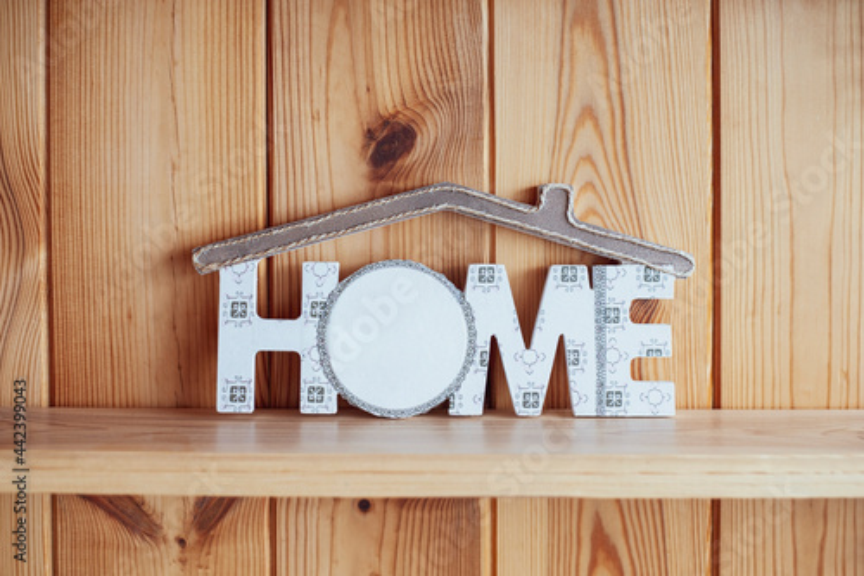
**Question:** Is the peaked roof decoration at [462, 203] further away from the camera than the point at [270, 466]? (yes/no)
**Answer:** yes

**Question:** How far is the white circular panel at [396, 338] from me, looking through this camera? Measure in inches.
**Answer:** 19.9

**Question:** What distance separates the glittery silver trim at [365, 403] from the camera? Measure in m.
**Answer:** 0.502

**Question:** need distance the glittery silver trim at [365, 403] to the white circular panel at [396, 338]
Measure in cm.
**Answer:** 4.3

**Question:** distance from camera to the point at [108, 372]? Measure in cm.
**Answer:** 53.7

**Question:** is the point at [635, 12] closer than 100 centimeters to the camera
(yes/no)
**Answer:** yes

